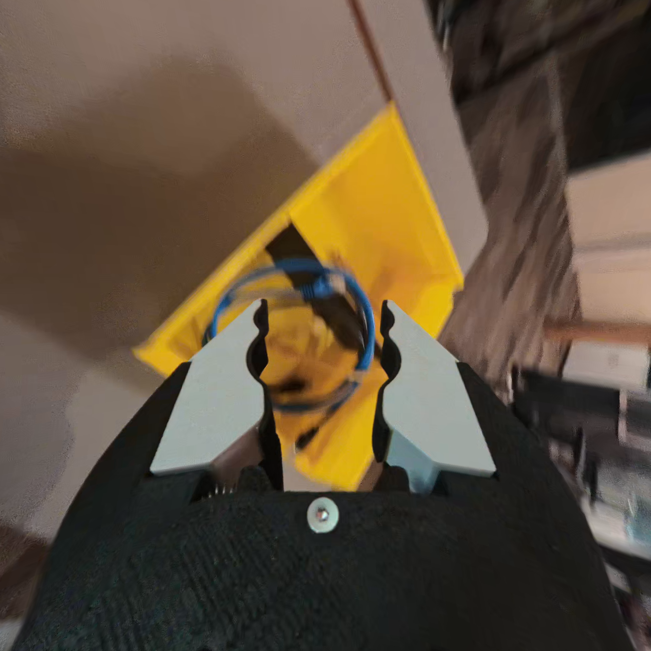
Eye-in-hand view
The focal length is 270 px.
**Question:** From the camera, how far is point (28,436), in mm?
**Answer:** It's roughly 196 mm from the lens.

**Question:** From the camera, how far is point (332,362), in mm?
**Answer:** It's roughly 354 mm from the lens.

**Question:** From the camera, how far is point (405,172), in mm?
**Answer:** It's roughly 283 mm from the lens.

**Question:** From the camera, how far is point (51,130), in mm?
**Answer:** It's roughly 192 mm from the lens.

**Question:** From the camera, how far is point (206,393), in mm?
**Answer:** It's roughly 80 mm from the lens.

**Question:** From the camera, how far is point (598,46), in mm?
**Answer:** It's roughly 2387 mm from the lens.

